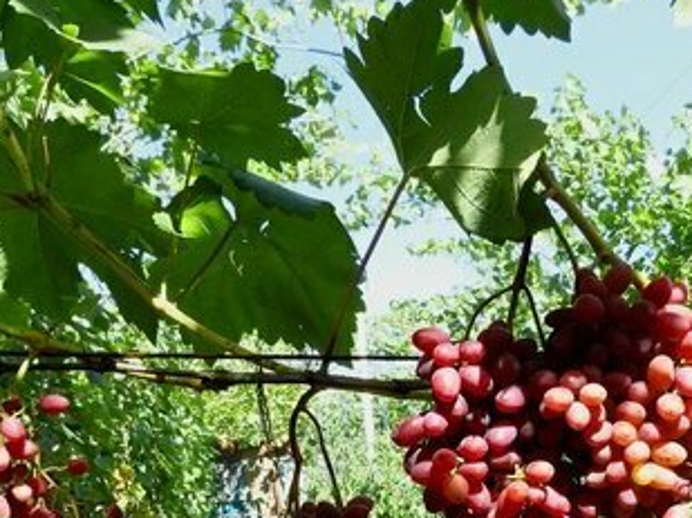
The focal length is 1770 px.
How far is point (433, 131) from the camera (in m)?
1.073
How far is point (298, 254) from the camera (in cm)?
138.3
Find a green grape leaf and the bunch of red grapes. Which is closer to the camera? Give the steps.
Green grape leaf: pixel (451, 119), depth: about 106.4 cm
Bunch of red grapes: pixel (578, 510), depth: about 96.2 cm
Compare the depths: 96.2 < 106.4
Closer: bunch of red grapes
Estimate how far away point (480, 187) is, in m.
1.056
